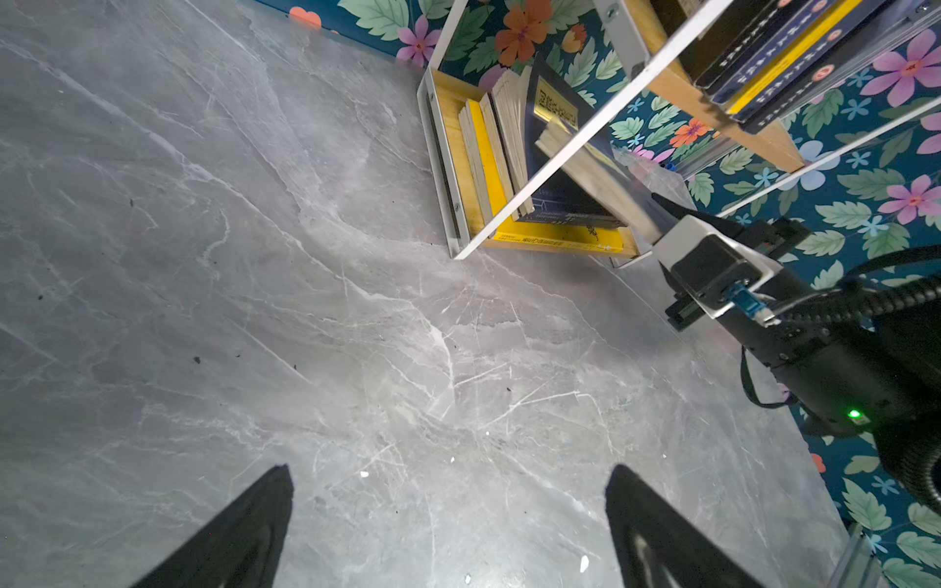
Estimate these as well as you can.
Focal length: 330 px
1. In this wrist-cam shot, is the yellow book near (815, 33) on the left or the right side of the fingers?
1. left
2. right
2
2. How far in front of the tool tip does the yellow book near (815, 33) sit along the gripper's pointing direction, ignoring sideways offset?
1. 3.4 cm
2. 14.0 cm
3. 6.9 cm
2
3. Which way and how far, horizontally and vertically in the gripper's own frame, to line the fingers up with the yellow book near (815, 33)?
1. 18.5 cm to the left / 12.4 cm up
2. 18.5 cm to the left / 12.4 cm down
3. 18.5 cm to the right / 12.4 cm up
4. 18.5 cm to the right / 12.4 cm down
3
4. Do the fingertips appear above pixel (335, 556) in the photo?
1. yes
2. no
1
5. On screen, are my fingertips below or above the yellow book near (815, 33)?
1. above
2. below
2
